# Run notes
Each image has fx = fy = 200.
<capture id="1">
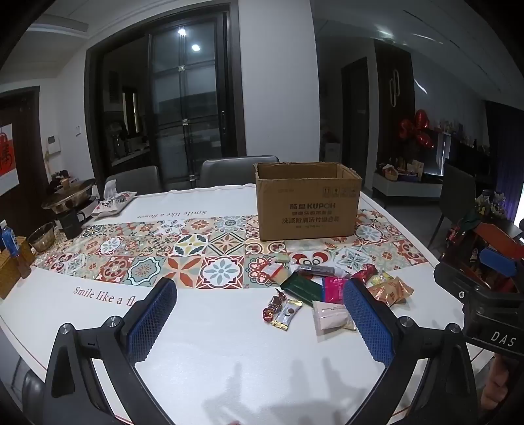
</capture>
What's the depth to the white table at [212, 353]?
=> 232 mm
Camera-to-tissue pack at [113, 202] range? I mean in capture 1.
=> 657 mm
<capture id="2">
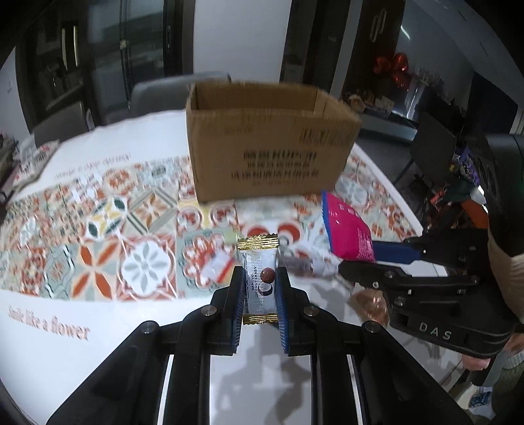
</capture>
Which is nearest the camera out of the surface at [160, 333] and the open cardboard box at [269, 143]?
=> the surface at [160, 333]
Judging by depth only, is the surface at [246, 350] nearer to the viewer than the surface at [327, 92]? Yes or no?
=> yes
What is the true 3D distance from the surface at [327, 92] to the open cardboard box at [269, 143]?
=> 2843 mm
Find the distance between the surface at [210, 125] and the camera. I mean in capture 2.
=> 199 mm
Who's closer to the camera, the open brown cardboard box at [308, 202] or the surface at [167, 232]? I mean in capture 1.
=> the open brown cardboard box at [308, 202]
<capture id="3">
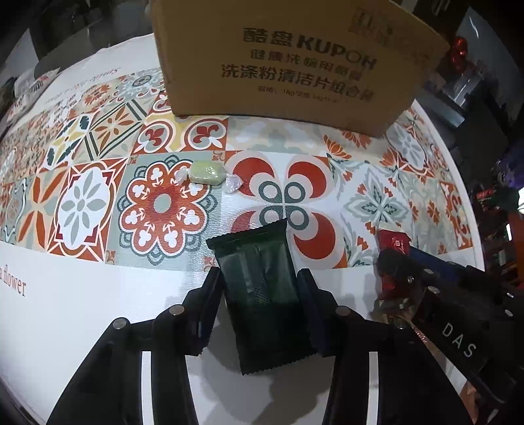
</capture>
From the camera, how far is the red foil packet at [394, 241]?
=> 133 mm
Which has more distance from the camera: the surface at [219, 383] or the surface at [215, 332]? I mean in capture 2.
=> the surface at [219, 383]
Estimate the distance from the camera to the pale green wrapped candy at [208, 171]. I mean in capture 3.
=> 141 mm
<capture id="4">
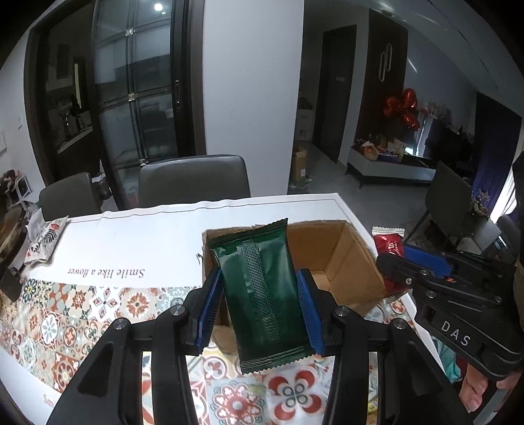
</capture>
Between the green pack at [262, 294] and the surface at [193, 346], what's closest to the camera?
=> the surface at [193, 346]
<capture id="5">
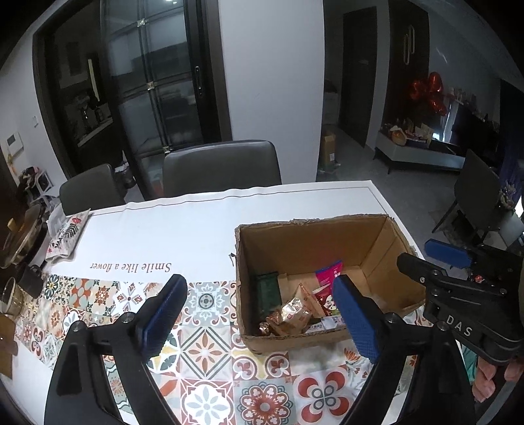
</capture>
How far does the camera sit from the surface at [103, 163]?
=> 1676 mm
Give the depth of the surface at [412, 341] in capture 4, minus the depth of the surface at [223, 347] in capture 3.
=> -58 mm
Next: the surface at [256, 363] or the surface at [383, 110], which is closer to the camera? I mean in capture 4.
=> the surface at [256, 363]
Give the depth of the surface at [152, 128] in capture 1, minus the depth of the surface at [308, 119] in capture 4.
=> -1630 mm
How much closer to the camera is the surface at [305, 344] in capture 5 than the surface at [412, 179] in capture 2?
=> 1531 mm
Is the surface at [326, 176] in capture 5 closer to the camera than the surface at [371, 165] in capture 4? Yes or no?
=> yes
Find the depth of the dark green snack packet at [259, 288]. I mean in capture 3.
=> 114 mm
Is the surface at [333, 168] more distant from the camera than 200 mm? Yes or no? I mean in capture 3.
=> no
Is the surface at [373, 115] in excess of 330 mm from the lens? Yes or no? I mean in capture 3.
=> no
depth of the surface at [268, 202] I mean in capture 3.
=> 147 mm
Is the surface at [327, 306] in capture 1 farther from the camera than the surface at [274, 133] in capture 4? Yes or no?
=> no
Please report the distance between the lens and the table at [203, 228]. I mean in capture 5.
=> 479 mm
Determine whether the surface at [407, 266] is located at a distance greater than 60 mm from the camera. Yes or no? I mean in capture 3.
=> yes
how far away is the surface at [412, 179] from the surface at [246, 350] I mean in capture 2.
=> 2423 mm
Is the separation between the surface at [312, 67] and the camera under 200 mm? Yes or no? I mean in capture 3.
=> yes
